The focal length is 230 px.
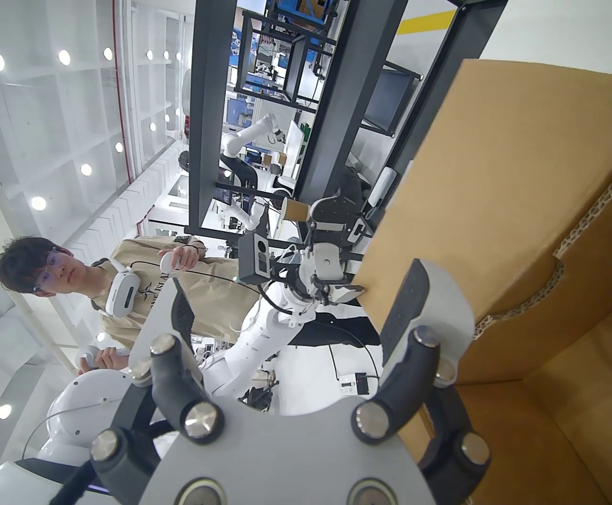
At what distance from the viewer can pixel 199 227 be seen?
0.600 metres

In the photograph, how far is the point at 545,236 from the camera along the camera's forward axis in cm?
11.6

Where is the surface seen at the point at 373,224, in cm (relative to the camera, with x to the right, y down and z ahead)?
(32.0, -13.3, 99.5)

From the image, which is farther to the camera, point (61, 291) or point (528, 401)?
point (61, 291)

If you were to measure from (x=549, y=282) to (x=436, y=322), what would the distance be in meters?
0.121

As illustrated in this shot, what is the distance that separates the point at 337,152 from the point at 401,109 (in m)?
1.206

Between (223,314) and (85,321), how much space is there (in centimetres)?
418.2

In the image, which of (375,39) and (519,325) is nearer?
(519,325)

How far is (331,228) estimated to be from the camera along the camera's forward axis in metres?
0.317

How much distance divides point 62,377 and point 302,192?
4959 millimetres

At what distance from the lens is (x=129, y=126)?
157.05 inches

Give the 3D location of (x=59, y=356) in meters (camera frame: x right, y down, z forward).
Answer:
(-3.520, 1.464, 3.187)

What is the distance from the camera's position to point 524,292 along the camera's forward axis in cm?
13.6

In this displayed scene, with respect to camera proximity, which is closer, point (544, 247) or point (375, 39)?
point (544, 247)

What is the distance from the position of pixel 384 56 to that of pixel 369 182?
1327mm

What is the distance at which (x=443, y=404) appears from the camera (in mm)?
74

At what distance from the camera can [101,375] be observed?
1.227 ft

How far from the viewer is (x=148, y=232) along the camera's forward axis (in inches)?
177.72

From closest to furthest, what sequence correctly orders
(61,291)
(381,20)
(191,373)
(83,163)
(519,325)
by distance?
(191,373), (519,325), (381,20), (61,291), (83,163)

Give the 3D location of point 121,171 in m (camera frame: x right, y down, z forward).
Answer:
(-3.476, -1.655, 4.330)

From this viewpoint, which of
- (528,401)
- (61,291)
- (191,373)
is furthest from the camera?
(61,291)

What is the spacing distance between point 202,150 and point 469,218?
1.748 feet

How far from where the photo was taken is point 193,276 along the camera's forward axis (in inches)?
31.17
